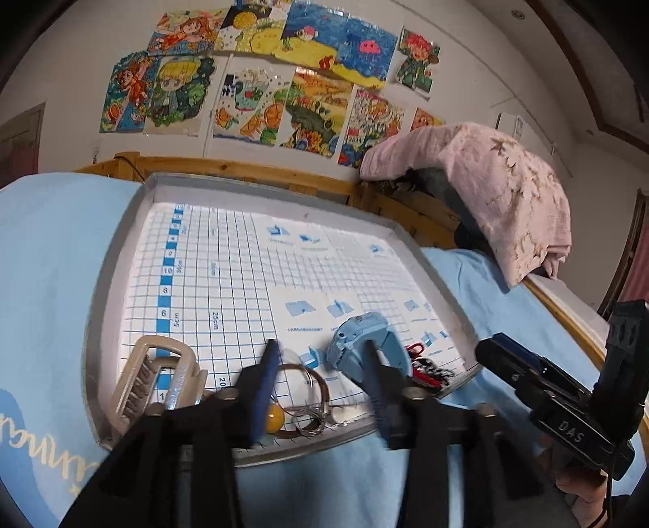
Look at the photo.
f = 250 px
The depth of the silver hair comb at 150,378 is 0.11 m.
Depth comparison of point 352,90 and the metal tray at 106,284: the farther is point 352,90.
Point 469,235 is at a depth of 0.54 m.
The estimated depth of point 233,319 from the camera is 0.17 m.
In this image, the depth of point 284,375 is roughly 0.16 m.
